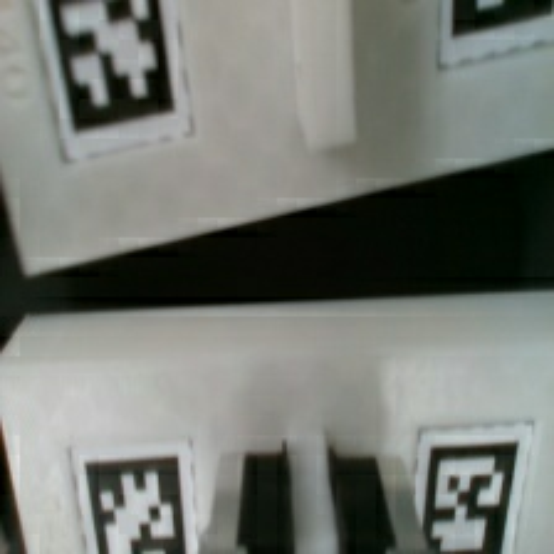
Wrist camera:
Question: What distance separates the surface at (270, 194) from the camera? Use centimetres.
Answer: 8.0 centimetres

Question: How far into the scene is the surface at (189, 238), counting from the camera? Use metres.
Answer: 0.094 metres

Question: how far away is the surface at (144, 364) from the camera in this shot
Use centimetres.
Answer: 6.9 centimetres

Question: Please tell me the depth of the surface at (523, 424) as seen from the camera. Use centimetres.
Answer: 7.4 centimetres

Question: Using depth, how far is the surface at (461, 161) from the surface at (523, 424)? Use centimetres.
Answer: 3.1 centimetres

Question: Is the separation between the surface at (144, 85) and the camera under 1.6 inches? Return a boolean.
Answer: false

